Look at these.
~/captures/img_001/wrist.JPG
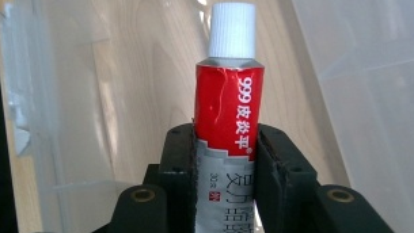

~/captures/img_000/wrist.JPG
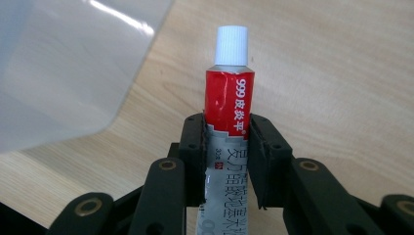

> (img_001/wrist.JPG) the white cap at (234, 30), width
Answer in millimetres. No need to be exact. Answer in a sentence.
The white cap at (234, 30) measures 14 mm across.
